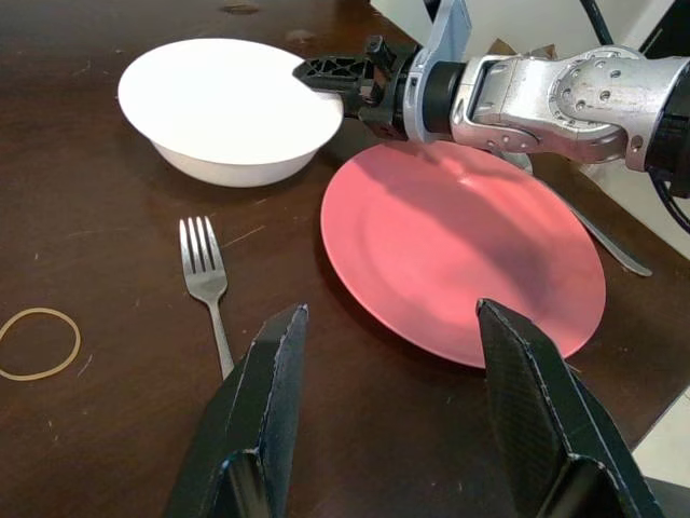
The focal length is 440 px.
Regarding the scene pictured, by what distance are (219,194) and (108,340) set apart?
0.412ft

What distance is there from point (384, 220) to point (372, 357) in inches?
4.19

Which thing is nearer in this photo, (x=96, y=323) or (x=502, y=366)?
(x=502, y=366)

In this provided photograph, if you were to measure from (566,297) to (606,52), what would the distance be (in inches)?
6.11

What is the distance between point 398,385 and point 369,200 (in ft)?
0.450

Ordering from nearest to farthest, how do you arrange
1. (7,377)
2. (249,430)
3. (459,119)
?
1. (249,430)
2. (7,377)
3. (459,119)

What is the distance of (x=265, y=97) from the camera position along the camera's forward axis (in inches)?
13.92

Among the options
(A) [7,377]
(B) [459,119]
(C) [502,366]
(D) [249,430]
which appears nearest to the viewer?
(D) [249,430]

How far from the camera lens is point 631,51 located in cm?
23.5

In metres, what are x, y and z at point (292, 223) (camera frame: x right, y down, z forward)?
(-0.040, -0.023, 0.308)

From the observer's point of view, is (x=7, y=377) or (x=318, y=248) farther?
(x=318, y=248)

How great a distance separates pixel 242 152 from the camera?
33.6cm

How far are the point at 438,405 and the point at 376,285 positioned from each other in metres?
0.080

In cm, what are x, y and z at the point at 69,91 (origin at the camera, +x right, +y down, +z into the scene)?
(-22.3, -13.2, 34.5)

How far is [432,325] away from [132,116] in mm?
233

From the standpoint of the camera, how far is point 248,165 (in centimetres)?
27.5

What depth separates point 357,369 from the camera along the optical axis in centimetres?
25.0

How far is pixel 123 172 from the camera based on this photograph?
0.996 ft

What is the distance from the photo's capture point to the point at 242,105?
0.357m

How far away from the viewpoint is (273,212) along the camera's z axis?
0.311 meters

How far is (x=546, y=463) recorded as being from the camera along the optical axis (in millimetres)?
70

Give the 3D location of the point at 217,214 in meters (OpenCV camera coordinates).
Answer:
(-0.091, -0.029, 0.299)

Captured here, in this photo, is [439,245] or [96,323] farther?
[439,245]
